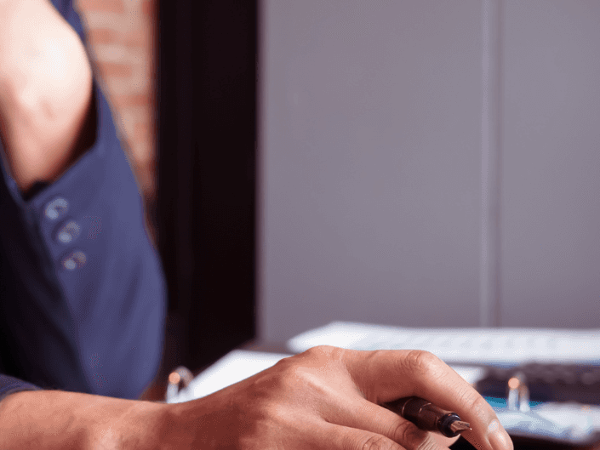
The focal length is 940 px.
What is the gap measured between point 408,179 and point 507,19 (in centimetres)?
33

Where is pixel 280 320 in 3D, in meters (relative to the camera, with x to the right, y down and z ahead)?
(-0.04, 0.18, 1.78)

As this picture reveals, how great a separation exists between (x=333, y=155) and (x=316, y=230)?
0.14 meters

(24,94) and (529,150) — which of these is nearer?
(24,94)

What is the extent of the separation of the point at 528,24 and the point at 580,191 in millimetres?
300

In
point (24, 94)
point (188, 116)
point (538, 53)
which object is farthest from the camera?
point (188, 116)

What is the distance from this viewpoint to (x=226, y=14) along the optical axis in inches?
103

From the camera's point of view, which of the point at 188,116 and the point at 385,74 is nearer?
the point at 385,74

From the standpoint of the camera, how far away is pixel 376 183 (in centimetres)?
172

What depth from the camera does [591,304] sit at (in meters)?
1.63

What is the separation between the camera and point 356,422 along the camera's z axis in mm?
511

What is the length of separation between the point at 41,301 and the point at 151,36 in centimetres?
239

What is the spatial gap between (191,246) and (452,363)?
1764 millimetres

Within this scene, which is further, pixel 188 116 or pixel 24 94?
pixel 188 116

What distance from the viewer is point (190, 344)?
8.50ft

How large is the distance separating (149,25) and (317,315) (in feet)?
5.55

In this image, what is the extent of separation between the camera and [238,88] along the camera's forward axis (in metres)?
2.60

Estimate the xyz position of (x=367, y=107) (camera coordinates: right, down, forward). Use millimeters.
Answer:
(122, -214, 1713)

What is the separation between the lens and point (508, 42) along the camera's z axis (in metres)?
1.64

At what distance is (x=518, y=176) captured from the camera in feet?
5.40

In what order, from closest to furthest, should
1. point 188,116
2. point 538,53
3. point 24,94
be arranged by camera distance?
1. point 24,94
2. point 538,53
3. point 188,116

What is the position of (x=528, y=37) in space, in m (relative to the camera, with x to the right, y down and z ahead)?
(0.39, -0.32, 1.63)

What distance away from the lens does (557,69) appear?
1.62 meters
